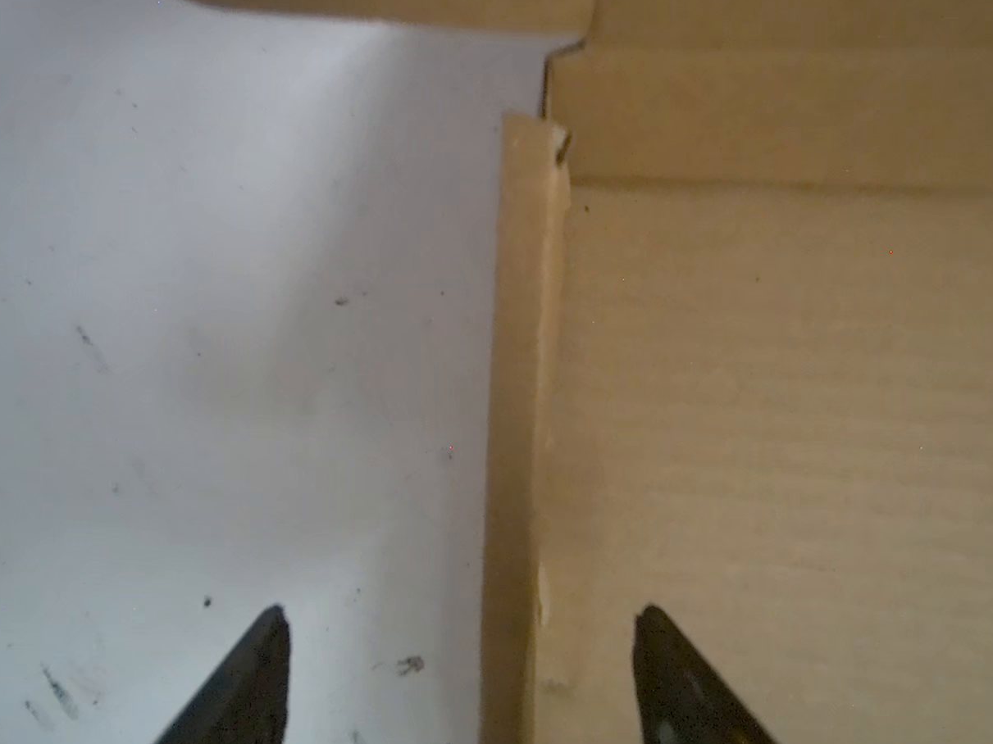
<question>State the up/down offset of the box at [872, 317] from the gripper's pointing line in the gripper's frame.
(1) down 1.3 in (2) up 1.3 in</question>
<answer>(2) up 1.3 in</answer>
<question>The box — depth?
(1) 4.8 in (2) 9.2 in</question>
<answer>(1) 4.8 in</answer>
<question>Looking at the image, how far left or right of the fingertips is the box?
(1) right 3.6 in (2) left 3.6 in</question>
<answer>(1) right 3.6 in</answer>
